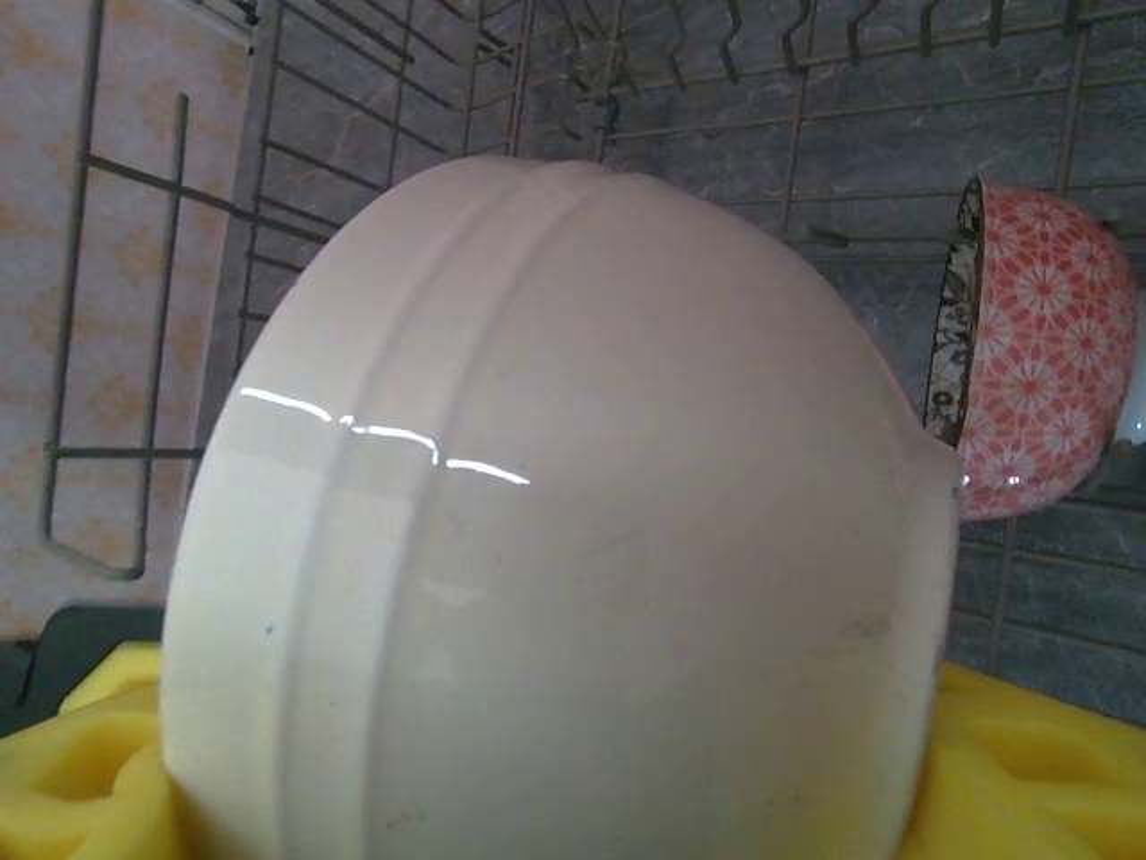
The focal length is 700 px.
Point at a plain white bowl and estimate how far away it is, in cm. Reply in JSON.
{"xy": [566, 550], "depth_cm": 5.6}
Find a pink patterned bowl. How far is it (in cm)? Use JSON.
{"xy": [1032, 357], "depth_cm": 18.5}
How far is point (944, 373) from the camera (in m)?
0.29
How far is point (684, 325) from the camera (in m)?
0.07
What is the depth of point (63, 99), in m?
0.59
